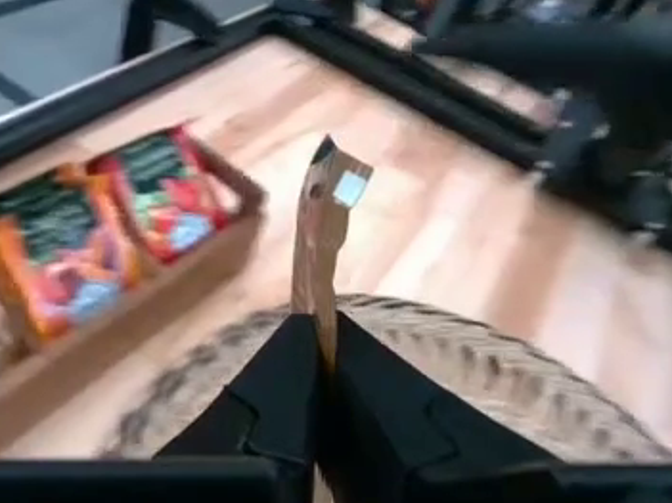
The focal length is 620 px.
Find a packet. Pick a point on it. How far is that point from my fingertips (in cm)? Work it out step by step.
Where the fingertips would meet: pixel (319, 344), depth ≈ 11.0 cm
Packet: pixel (154, 169), depth ≈ 35.8 cm
Ahead = object depth − fingertip depth = 35.8 − 11.0 = 24.8 cm
Right of the fingertips ≈ -7.2 cm
Down from the fingertips ≈ -5.8 cm
Distance = √(ahead² + right² + down²) = √(24.8² + (-7.2)² + (-5.8)²) = 26.5 cm
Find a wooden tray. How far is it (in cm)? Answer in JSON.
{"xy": [48, 375], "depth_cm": 28.7}
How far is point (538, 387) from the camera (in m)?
0.400
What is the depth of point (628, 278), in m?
0.528
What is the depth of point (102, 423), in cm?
31.4
